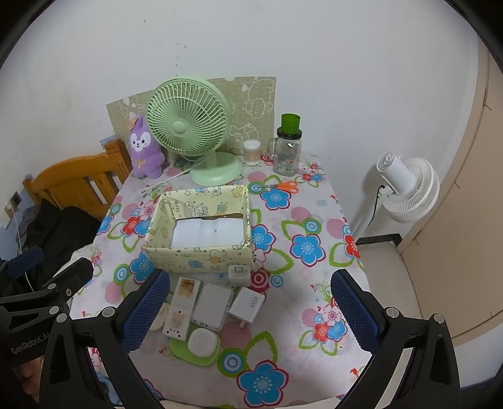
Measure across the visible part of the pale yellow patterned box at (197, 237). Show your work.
Real span ≈ 18.1 cm
Edge pixels: (196, 188), (198, 273)
Span in pixels = √((198 - 196)² + (273 - 188)²) = 85 px
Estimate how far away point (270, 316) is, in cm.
32.5
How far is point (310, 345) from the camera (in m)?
0.28
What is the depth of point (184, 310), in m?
0.31
